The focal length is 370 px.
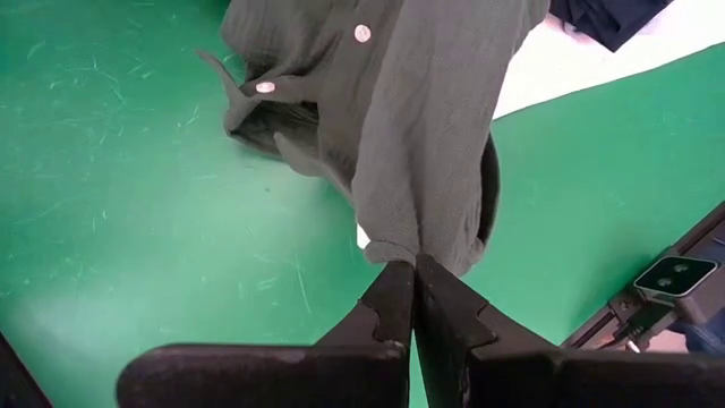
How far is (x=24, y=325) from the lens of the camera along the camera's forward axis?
10.12 inches

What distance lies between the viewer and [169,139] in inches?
11.02

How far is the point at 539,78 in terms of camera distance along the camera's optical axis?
0.32m

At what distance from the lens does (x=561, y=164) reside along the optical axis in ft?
1.03

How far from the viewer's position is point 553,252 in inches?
12.12

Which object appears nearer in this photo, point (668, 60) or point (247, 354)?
point (247, 354)

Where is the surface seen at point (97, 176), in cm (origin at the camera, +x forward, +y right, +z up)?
(27.1, -20.0, 2.4)

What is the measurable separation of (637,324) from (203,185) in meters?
0.35

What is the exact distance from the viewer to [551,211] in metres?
0.31

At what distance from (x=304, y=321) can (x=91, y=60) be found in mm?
259

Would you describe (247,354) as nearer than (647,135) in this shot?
Yes

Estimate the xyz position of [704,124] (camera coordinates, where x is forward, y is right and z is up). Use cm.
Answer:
(33.4, 31.2, 7.7)

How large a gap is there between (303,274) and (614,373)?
0.856 feet

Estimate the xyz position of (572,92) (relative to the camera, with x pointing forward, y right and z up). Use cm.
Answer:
(32.1, 18.3, 10.2)

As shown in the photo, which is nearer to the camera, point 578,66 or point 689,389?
point 689,389

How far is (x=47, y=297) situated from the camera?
0.26m

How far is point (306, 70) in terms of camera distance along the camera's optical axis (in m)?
0.26

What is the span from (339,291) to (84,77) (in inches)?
10.05

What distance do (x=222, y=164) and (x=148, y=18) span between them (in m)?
0.13

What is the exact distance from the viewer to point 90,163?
0.27m

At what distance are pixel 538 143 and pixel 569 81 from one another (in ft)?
0.21
